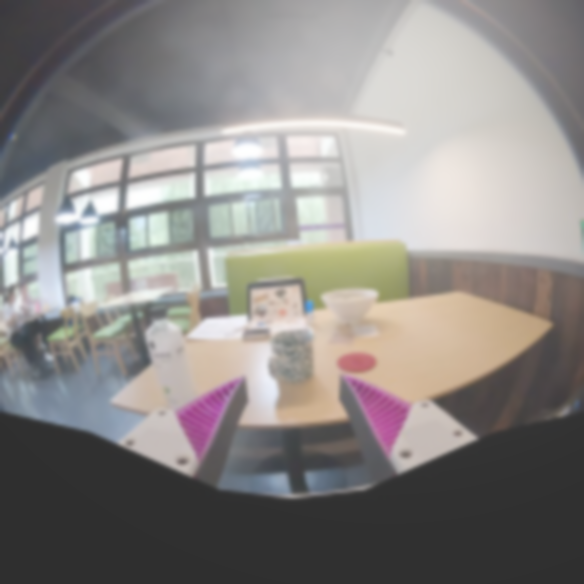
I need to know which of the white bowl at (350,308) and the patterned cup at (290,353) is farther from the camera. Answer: That would be the white bowl.
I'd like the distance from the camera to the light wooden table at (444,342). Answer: It's 50.0 centimetres away.
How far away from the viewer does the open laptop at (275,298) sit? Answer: Close to 96.8 centimetres.
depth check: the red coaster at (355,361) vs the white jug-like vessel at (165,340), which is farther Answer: The farther one is the red coaster.
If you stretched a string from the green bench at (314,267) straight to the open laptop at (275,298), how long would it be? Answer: roughly 63.5 centimetres
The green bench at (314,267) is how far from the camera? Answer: Its depth is about 153.3 centimetres.
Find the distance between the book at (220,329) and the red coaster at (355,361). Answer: 53.2 centimetres
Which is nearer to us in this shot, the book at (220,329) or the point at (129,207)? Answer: The book at (220,329) is nearer the lens.
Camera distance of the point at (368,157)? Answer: 241.3 centimetres.
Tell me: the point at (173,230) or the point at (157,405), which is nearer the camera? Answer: It's the point at (157,405).
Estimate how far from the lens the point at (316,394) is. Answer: Maybe 38.6 centimetres.
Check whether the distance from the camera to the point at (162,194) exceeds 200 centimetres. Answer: Yes.
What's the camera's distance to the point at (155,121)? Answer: 214.1 centimetres.
